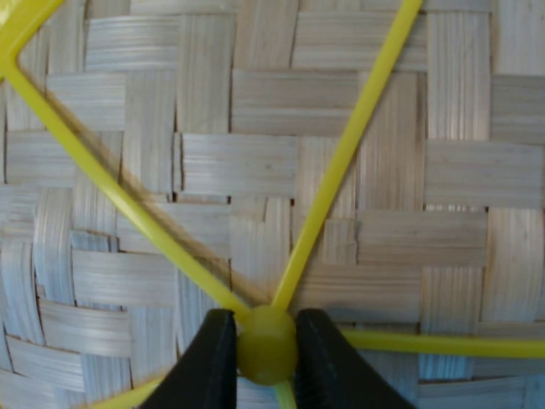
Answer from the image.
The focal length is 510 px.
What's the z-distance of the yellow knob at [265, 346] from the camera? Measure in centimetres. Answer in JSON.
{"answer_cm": 10.4}
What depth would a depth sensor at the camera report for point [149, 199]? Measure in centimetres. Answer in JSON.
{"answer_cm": 11.8}
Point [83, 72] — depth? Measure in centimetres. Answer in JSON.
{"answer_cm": 12.3}
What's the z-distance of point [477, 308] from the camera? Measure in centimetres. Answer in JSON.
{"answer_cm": 11.6}
